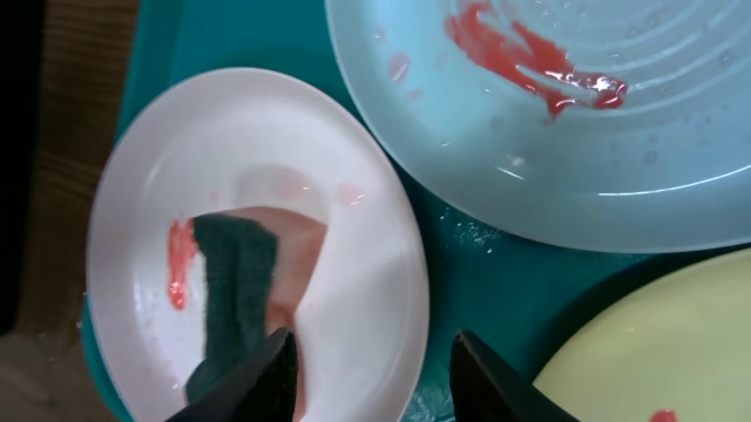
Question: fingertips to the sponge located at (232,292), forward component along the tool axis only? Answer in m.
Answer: 0.051m.

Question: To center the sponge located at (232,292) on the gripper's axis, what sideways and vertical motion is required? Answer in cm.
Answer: Left by 5.5cm, down by 2.2cm.

